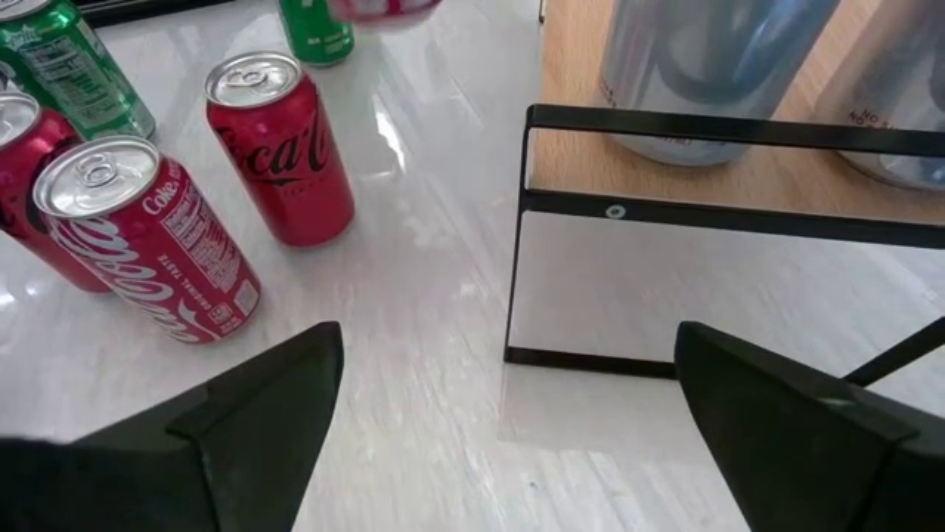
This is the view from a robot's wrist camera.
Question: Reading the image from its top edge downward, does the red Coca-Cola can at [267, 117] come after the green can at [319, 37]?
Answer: Yes.

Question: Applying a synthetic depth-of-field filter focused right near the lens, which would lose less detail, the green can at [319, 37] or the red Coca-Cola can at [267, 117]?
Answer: The red Coca-Cola can.

